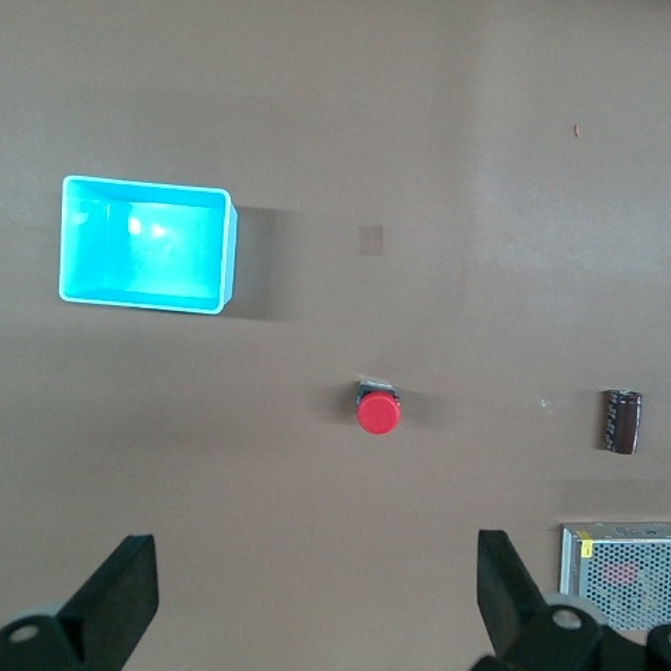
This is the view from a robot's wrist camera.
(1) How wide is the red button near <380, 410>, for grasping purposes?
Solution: About 0.038 meters.
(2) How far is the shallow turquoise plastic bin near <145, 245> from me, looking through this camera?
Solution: About 0.541 meters.
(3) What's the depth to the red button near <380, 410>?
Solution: About 0.492 meters.
